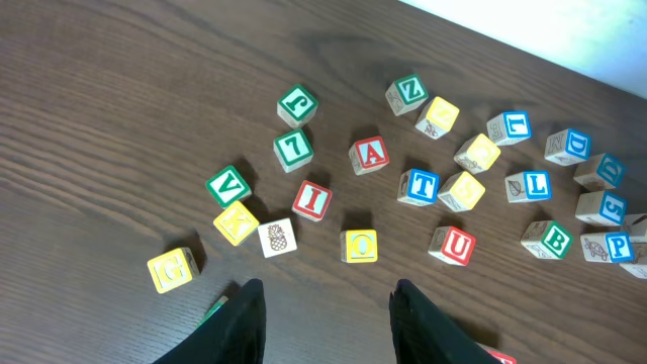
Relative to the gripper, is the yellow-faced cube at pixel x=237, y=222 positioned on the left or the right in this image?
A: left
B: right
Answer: A
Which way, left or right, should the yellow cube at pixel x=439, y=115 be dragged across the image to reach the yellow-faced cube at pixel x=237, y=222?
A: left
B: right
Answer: A
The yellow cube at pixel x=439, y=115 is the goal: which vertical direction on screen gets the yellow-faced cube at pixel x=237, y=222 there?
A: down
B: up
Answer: B
